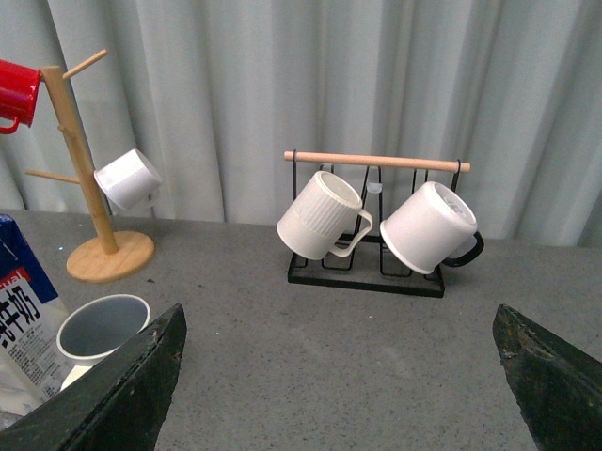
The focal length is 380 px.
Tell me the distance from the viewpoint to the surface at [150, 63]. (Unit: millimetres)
Somewhere near 549 millimetres.

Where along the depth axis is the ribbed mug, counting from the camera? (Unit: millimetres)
Depth: 475 millimetres.

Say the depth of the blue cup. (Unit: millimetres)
This image doesn't seem to have a blue cup in it.

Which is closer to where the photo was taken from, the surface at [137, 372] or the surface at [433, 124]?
The surface at [137, 372] is nearer the lens.

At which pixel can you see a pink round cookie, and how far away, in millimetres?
I can't tell, because I don't see any pink round cookie.

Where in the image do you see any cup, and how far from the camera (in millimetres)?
[102, 329], 385 millimetres

